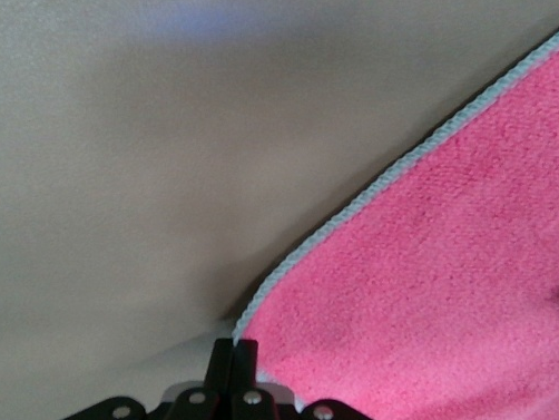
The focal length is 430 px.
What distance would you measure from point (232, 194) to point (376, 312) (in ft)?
0.245

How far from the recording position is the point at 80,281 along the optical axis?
0.483 ft

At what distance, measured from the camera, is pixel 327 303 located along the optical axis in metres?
0.164

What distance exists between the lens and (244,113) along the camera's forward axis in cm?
13.5

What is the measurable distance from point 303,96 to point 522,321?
0.135 metres

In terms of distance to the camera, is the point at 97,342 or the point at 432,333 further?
the point at 432,333

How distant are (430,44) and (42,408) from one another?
193 mm

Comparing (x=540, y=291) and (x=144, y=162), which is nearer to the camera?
(x=144, y=162)

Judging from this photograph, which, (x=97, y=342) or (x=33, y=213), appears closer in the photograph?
(x=33, y=213)

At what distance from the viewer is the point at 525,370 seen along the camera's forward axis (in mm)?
196

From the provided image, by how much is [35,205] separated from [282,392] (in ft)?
0.327

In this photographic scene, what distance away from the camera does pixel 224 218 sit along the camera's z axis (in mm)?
147

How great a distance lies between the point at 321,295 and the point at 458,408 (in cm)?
9.5

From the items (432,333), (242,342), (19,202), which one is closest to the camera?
(19,202)

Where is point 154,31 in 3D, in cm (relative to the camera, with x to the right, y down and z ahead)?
(-3.6, -5.1, 12.2)

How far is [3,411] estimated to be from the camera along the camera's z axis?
0.162 metres

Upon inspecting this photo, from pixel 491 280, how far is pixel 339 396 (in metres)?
0.078

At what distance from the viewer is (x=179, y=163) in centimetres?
13.8

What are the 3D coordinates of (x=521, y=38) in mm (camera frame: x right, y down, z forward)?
(79, -56, 141)

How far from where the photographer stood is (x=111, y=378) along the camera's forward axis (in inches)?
6.47

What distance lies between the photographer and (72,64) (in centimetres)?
12.2

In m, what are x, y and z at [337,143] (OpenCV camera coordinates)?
(0.019, -0.022, 0.144)

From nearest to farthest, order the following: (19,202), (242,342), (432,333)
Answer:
(19,202), (242,342), (432,333)
